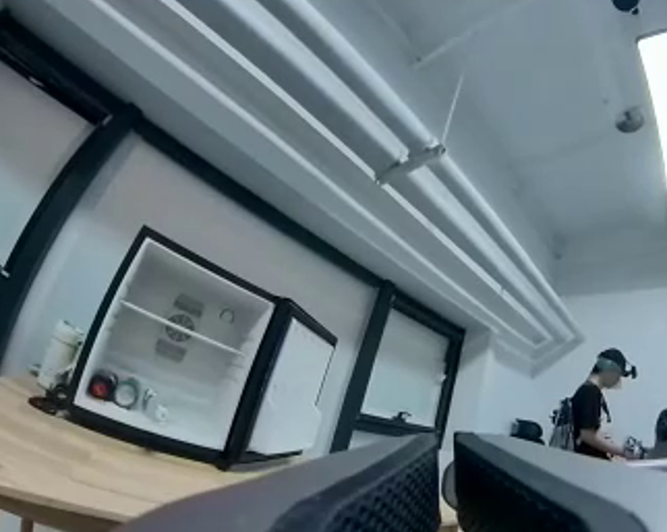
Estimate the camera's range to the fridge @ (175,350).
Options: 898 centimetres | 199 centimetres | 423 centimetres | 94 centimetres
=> 94 centimetres
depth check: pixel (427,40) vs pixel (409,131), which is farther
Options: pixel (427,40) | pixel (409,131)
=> pixel (427,40)
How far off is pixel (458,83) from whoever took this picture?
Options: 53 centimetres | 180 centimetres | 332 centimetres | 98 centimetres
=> 180 centimetres
